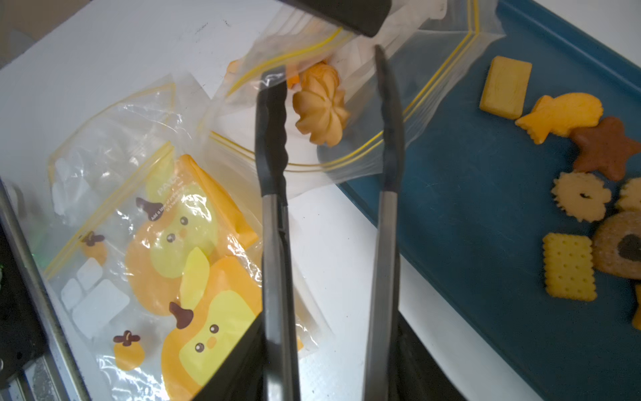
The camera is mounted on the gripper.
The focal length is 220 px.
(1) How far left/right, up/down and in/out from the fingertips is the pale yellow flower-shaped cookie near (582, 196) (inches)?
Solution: Right: 8.6 in, up: 0.1 in and forward: 4.4 in
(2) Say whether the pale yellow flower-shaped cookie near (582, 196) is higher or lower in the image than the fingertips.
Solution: Higher
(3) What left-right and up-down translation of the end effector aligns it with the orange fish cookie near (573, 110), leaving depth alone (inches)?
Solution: Right: 8.6 in and up: 2.5 in
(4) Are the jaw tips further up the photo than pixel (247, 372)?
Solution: Yes
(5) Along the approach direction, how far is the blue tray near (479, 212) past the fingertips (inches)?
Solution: 4.5 in
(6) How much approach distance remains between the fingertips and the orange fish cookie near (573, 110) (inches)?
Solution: 5.8 in
